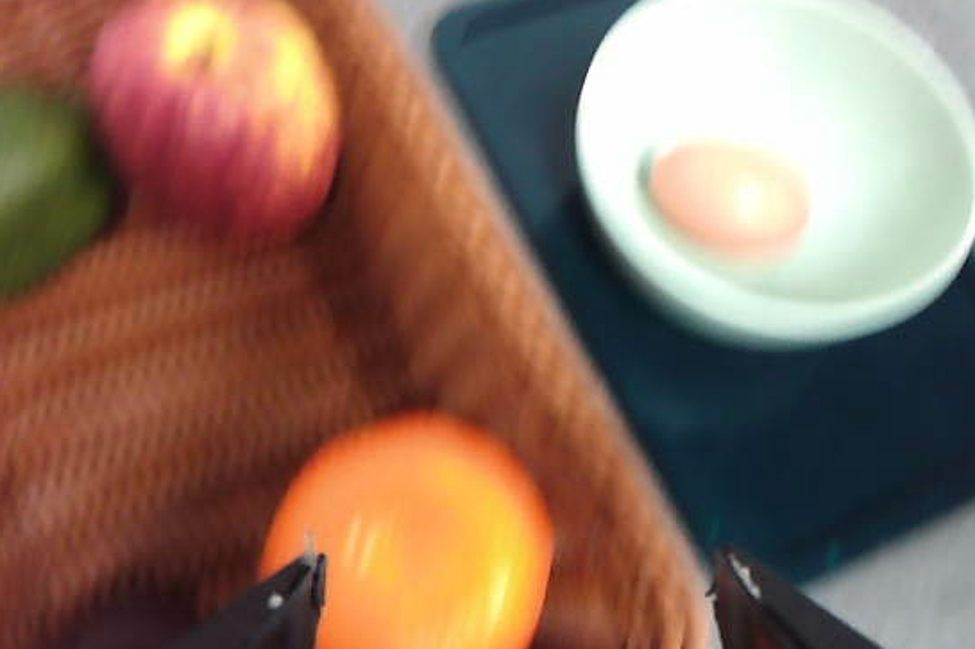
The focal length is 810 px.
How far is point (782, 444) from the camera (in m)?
0.30
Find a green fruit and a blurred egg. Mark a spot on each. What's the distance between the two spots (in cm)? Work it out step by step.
Green fruit: pixel (2, 193), depth ≈ 23.6 cm
Blurred egg: pixel (727, 197), depth ≈ 31.4 cm
Gap in the image plane ≈ 22.9 cm
Depth gap = 31.4 - 23.6 = 7.8 cm
Total distance = sqrt(gap in the image plane^2 + depth gap^2) = sqrt(22.9^2 + 7.8^2) = 24.2 cm
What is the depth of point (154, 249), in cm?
28.5
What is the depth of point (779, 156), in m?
0.33
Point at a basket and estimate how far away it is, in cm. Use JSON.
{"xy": [453, 292], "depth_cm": 25.4}
